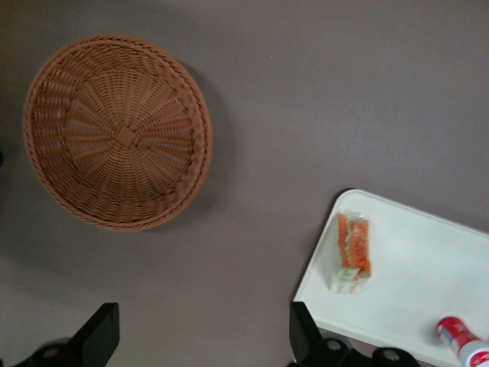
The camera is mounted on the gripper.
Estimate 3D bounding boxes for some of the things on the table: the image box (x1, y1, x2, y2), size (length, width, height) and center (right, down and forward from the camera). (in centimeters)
1. brown wicker basket: [24, 34, 212, 231], [28.1, 27.9, 6.1], [-19.0, -7.1, 47.3] cm

